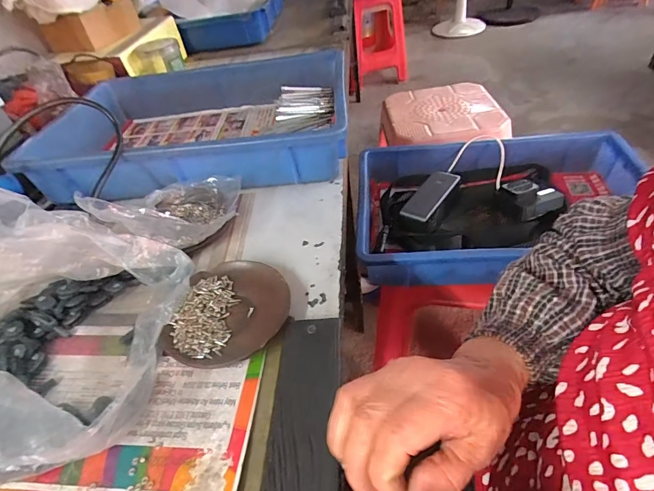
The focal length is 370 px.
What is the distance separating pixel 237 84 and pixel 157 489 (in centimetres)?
59.4

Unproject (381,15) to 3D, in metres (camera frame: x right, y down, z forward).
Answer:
(0.311, -1.323, 2.127)

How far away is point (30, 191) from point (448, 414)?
585mm

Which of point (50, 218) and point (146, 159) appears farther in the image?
point (146, 159)

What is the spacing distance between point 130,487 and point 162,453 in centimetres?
2.6

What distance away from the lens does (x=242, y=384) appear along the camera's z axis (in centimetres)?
29.5

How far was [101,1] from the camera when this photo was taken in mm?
743

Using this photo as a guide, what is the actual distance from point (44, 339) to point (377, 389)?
0.322m

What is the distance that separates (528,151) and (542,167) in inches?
1.88

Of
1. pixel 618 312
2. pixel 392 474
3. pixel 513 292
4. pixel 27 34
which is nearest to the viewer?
pixel 392 474

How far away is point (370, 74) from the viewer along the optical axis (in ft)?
7.350

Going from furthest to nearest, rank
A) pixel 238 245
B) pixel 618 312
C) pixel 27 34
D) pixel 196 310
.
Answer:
pixel 27 34 → pixel 238 245 → pixel 196 310 → pixel 618 312

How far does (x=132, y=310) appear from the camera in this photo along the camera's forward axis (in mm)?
367

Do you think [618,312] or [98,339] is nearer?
[618,312]

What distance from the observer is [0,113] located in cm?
57.9

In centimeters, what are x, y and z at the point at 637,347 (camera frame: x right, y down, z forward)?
(18.1, 5.9, 21.5)

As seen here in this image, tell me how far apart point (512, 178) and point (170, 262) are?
23.60 inches

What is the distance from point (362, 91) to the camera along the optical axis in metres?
2.337

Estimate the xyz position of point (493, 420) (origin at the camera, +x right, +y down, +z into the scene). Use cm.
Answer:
(9.3, 9.7, 20.6)

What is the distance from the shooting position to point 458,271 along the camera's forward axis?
513mm

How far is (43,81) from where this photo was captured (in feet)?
1.949

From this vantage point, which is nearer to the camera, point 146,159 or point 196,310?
point 196,310

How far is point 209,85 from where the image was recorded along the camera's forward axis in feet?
2.112
